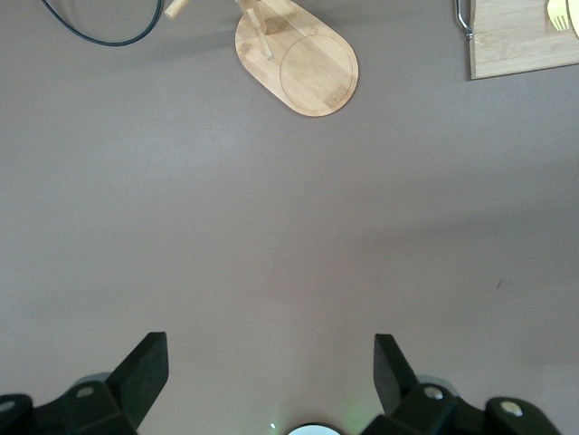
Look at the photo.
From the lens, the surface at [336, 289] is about 65.1 cm away.
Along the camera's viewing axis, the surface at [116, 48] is 59.5 cm out.
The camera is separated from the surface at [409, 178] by 60.8 cm.
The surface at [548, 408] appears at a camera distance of 67.1 cm.
